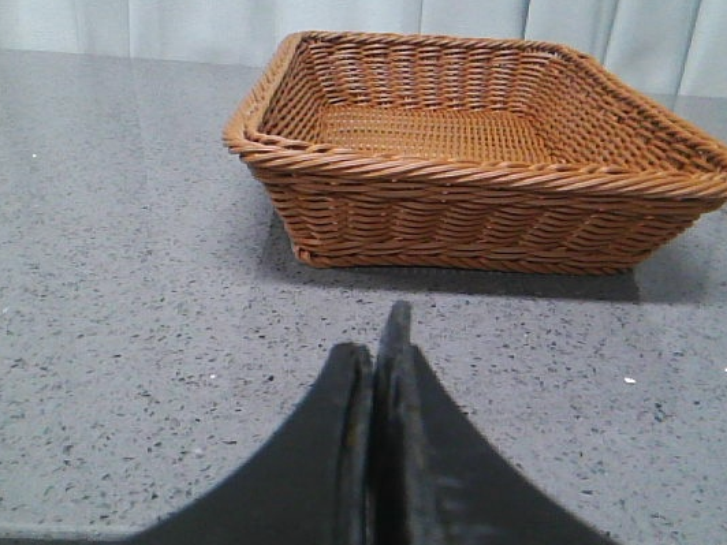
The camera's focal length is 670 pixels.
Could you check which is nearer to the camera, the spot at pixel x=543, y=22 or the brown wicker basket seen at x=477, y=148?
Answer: The brown wicker basket seen at x=477, y=148
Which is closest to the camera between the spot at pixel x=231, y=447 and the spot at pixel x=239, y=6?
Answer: The spot at pixel x=231, y=447
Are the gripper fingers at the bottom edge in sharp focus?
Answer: No, they look blurry.
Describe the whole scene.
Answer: An empty brown wicker basket sits on a grey speckled surface, towards the back right of the view. Dark gripper fingers reach in from the bottom of the photo, with nothing visibly held between them. The rest of the surface in view is clear.
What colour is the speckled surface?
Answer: The speckled surface is grey.
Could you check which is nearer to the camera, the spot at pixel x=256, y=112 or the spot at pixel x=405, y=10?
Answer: The spot at pixel x=256, y=112
